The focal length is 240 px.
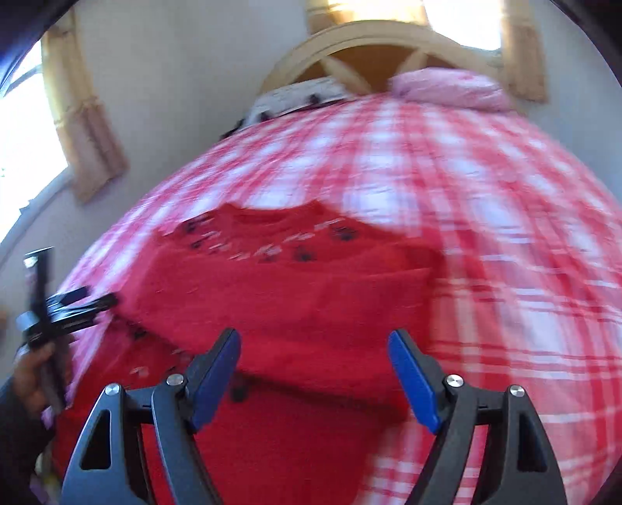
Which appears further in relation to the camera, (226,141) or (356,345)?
(226,141)

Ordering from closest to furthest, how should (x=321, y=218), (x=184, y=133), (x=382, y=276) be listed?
(x=382, y=276) < (x=321, y=218) < (x=184, y=133)

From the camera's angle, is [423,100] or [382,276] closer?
[382,276]

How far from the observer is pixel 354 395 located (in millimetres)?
133

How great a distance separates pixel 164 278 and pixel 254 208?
17.1cm

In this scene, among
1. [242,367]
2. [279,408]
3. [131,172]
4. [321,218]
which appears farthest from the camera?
[131,172]

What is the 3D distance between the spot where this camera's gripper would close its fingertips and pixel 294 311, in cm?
6.4

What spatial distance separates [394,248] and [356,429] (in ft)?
0.479

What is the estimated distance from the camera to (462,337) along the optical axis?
0.152 metres

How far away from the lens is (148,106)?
3.676 feet

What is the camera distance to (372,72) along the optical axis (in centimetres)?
107.8

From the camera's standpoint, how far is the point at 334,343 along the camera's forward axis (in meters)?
0.163

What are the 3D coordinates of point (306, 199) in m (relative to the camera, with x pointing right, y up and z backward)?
(-0.011, 0.101, -0.344)

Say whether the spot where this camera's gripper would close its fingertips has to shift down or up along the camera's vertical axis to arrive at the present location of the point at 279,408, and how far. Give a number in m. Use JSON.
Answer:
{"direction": "down", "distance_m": 0.059}

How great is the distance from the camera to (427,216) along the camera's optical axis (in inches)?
9.95

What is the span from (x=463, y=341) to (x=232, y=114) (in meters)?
2.140

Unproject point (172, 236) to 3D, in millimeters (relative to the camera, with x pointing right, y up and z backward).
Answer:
(-241, 52, -355)

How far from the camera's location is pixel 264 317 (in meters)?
0.193

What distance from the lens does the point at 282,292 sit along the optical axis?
0.211 metres

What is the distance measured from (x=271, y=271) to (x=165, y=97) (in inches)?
78.15

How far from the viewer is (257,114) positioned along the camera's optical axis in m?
1.049

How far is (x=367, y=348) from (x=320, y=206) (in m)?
0.205

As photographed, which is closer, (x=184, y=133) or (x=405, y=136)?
(x=405, y=136)

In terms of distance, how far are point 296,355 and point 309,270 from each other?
3.64 inches

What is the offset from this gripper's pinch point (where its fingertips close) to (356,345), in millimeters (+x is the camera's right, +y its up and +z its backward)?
(28, -17, -27)

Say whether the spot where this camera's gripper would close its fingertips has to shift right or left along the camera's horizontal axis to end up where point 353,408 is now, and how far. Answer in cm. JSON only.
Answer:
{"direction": "right", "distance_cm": 2.4}

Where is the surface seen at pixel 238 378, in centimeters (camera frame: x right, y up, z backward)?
(-5.8, -8.6, -16.4)
